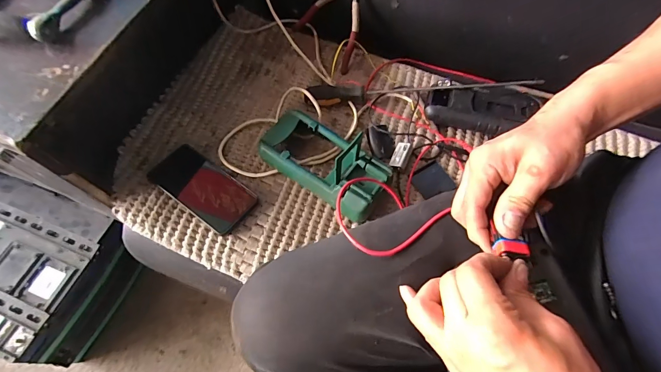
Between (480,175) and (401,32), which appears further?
(401,32)

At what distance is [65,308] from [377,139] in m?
0.66

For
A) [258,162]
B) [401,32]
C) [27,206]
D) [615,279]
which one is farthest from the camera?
[27,206]

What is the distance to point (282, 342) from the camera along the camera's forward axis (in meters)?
0.30

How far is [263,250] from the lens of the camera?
0.50 meters

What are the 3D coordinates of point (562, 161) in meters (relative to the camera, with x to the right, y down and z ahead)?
(0.188, -0.020, 0.270)

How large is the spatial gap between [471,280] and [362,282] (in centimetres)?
10.6

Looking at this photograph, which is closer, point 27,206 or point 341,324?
point 341,324

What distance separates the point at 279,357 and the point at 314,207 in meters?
0.26

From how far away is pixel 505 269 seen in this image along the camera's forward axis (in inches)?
10.20

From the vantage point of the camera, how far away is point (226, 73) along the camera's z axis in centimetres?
66.2

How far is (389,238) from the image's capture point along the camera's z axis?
0.33 metres

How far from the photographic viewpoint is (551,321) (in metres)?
0.22

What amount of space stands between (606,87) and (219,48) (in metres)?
0.62

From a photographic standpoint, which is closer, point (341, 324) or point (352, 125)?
point (341, 324)

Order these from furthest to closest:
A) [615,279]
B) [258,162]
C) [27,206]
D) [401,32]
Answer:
[27,206], [401,32], [258,162], [615,279]

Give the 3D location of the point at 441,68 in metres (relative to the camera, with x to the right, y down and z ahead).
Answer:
(0.214, -0.226, 0.658)

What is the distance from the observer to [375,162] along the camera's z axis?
1.676 feet

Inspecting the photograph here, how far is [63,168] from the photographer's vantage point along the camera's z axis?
0.45m

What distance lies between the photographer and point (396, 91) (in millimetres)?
607

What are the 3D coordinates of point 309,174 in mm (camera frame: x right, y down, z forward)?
(-29, -16, 511)

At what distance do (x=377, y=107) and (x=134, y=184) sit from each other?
1.363 ft

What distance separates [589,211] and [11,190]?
3.333 ft
